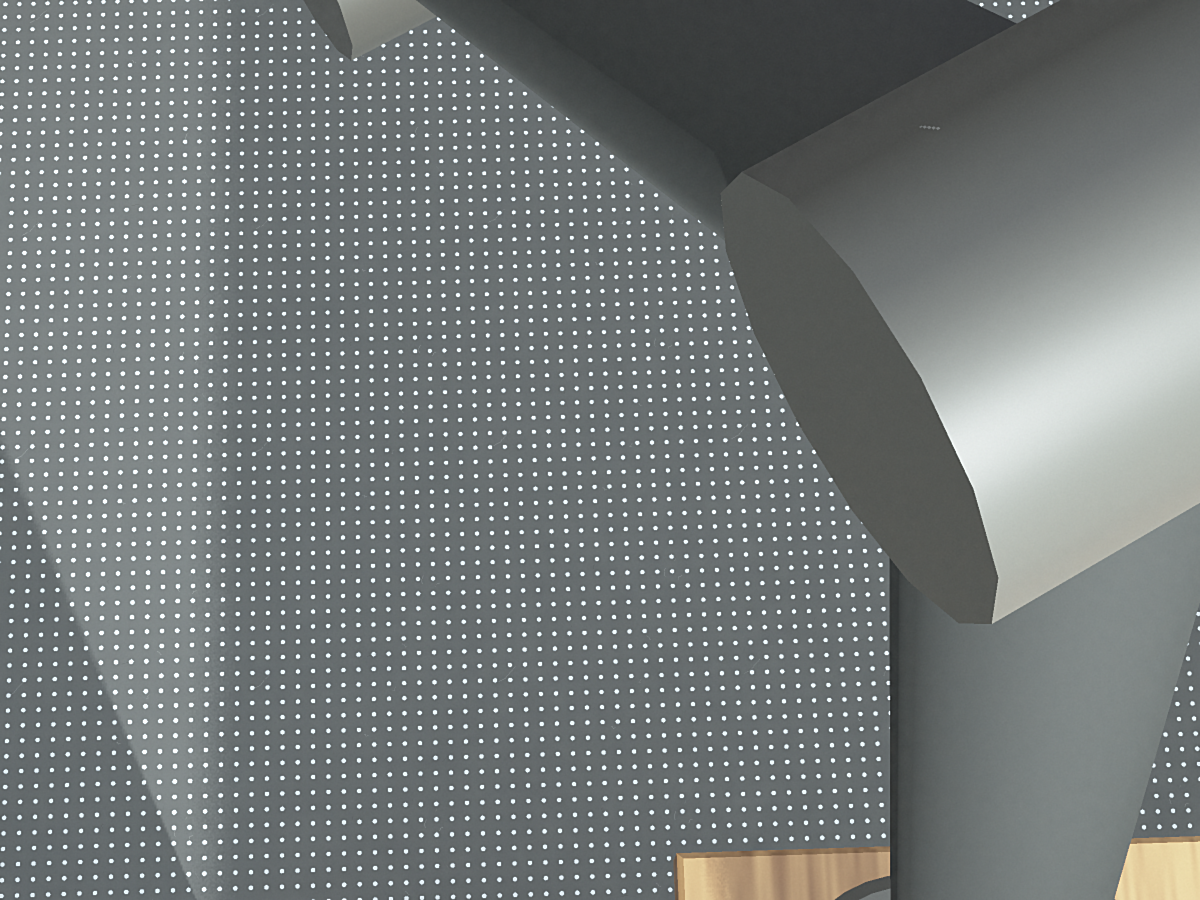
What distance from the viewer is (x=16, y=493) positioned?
166.0cm

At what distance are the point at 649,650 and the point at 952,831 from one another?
1.233 m

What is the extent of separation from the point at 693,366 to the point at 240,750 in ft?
1.399

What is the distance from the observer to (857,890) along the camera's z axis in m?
0.697

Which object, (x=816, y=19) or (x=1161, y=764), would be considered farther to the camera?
(x=1161, y=764)

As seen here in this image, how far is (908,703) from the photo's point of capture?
1.224 ft

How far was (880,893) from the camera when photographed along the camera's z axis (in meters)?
0.694

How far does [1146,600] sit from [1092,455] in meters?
0.068

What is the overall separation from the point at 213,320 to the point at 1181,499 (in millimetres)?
1478

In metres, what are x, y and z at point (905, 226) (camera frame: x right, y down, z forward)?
(0.033, -0.024, 0.247)

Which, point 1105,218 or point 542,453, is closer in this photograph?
point 1105,218

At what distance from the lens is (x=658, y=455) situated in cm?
167.2

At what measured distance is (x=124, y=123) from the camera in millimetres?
1738

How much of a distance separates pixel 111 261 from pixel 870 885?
1137mm

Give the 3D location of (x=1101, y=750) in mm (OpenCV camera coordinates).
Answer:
(78, 47, 360)

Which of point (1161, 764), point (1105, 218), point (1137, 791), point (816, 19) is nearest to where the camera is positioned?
point (1105, 218)

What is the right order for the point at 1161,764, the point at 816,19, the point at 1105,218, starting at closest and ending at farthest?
the point at 1105,218, the point at 816,19, the point at 1161,764

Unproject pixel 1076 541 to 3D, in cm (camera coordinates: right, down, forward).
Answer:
(5.3, 1.0, 25.7)

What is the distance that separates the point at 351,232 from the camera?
1716mm

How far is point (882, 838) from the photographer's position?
5.248ft

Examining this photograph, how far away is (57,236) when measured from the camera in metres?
1.713
